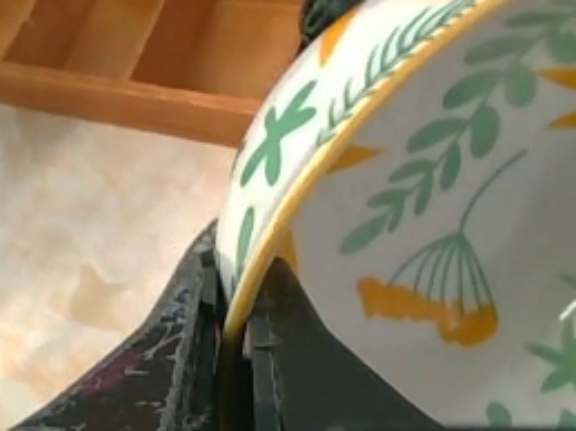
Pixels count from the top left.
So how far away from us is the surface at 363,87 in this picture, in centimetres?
About 11.6 cm

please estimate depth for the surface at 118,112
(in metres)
About 0.461 m

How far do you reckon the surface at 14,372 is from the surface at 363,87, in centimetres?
About 37.4 cm

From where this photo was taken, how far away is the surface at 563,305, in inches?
About 7.6 in

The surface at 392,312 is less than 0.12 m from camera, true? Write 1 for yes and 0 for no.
0

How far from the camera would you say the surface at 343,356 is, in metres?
About 0.098 m

